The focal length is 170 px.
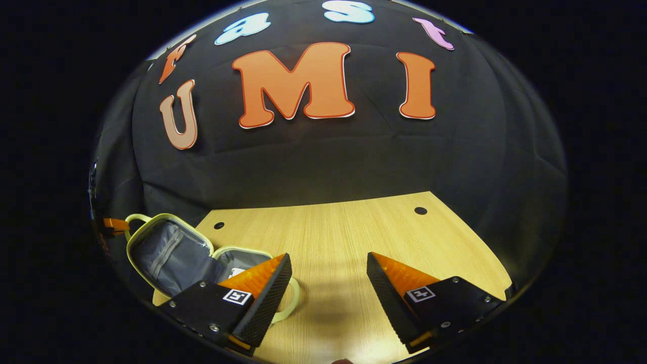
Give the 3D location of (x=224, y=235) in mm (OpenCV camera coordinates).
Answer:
(-397, 217, 525)

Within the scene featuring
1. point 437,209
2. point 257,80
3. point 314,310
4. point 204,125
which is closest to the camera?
point 314,310

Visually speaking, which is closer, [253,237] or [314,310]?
[314,310]

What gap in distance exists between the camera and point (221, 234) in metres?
0.532

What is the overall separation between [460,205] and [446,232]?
511 mm

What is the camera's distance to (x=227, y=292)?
0.206 feet

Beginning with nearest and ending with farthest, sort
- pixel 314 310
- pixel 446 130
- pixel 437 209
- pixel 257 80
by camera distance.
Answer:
pixel 314 310, pixel 257 80, pixel 446 130, pixel 437 209

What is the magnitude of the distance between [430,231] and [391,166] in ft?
1.023

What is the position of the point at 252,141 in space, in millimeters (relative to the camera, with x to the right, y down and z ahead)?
(-241, -173, 485)

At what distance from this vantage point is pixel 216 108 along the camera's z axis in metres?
0.389

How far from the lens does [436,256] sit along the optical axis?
0.362 m

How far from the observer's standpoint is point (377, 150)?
21.03 inches

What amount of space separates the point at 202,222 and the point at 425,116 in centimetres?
106.9

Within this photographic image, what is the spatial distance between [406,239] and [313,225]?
330 millimetres

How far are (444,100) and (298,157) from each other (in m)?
0.612

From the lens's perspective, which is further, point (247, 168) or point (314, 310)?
point (247, 168)

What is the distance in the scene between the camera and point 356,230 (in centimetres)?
52.9

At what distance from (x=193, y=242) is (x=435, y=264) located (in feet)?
2.531

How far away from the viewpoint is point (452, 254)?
34.8 centimetres

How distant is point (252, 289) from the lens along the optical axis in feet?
0.261

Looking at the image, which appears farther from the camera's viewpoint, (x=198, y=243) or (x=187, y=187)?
(x=187, y=187)

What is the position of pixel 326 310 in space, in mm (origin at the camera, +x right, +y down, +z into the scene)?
(2, 322, 272)

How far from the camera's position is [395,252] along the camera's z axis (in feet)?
1.376
